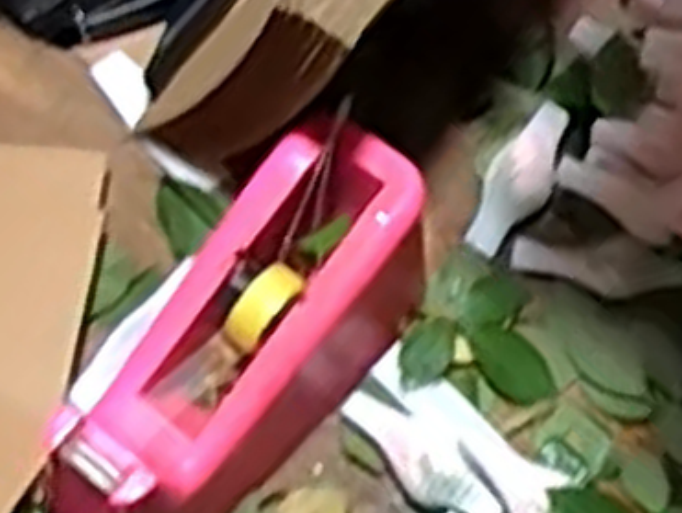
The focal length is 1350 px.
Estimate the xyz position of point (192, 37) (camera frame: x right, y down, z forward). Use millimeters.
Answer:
(-75, -111, 683)

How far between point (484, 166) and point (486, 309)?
0.074 meters

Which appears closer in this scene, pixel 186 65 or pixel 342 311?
pixel 342 311

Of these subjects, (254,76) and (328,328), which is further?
(254,76)

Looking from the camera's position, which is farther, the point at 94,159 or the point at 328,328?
the point at 94,159

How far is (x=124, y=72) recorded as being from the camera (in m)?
0.690

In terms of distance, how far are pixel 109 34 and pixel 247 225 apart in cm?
18.5

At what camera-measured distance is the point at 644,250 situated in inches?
24.58

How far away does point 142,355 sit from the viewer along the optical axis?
22.35 inches

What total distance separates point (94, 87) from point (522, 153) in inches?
8.64

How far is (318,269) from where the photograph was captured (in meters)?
0.560

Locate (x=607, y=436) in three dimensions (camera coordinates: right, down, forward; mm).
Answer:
(123, 83, 626)

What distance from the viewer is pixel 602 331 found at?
2.108ft

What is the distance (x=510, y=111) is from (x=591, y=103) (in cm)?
4.0

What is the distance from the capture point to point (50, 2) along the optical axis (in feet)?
2.232

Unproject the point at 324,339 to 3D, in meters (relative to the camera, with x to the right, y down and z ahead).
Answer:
(-0.007, 0.034, 0.566)

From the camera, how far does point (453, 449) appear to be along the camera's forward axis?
0.587 metres

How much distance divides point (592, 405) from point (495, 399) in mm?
46

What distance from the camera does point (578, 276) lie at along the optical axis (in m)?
0.638

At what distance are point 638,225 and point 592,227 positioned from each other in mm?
52

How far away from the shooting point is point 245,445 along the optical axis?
1.875ft
